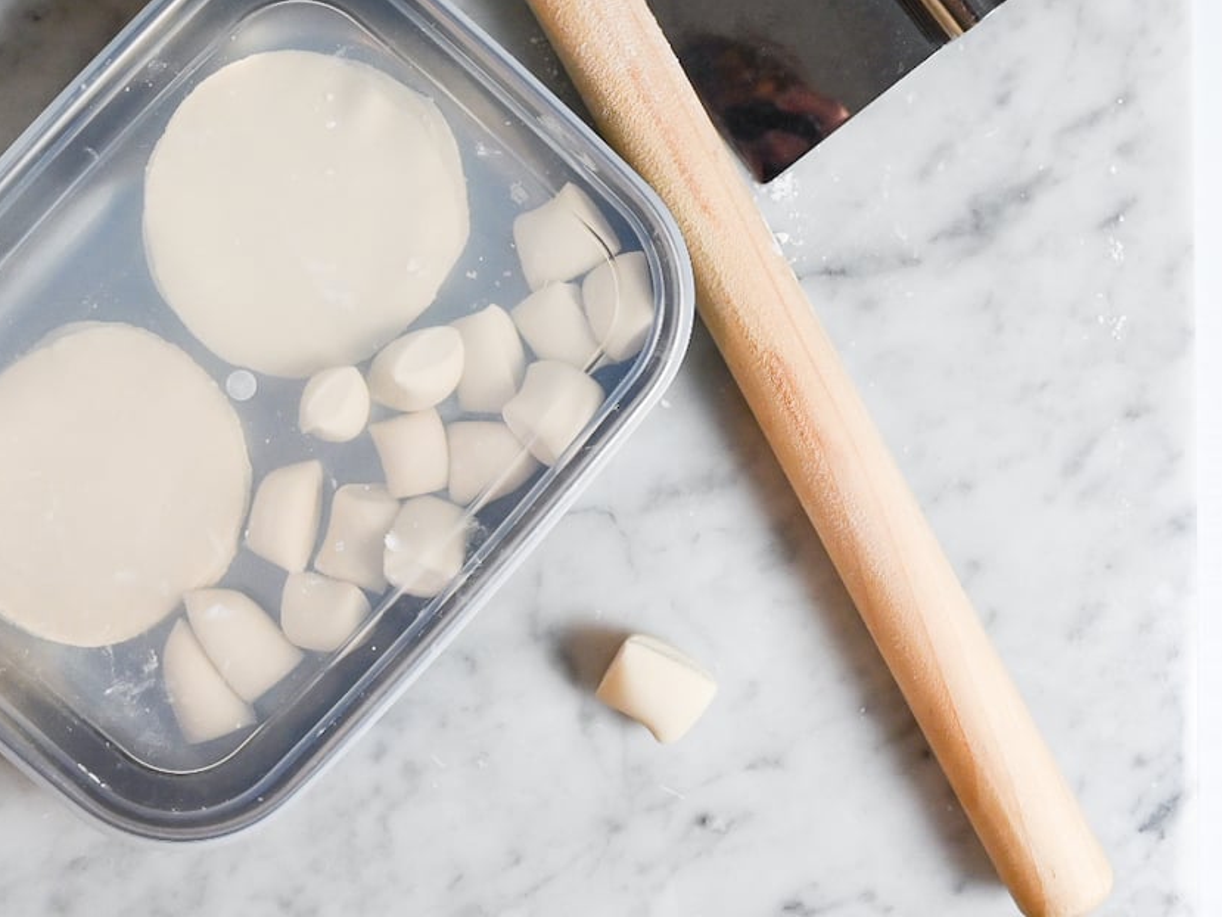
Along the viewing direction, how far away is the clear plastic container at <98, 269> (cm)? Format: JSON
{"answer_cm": 56.5}

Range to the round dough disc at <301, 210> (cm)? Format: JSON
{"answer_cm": 55.3}

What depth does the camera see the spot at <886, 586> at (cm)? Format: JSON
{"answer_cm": 57.3}

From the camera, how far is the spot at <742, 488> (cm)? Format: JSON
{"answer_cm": 60.2}

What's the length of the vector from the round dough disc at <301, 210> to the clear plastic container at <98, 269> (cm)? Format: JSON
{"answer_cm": 6.6}

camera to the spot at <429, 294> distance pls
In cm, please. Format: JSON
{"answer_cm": 55.5}

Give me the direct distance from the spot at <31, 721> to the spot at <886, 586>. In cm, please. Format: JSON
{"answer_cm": 26.3}

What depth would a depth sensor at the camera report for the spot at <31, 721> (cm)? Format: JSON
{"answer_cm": 55.6}

